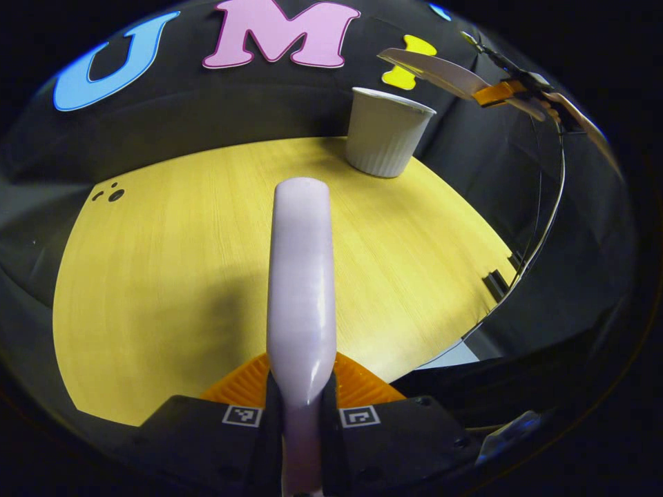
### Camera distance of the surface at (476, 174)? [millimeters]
About 647 millimeters.

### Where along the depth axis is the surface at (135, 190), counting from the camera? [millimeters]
About 364 millimeters.

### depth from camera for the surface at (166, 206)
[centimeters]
About 35.5 centimeters.

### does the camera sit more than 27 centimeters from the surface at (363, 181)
Yes.

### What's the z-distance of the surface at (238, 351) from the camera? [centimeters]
About 23.4 centimeters.

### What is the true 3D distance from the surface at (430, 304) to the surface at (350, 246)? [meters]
About 0.176 meters.

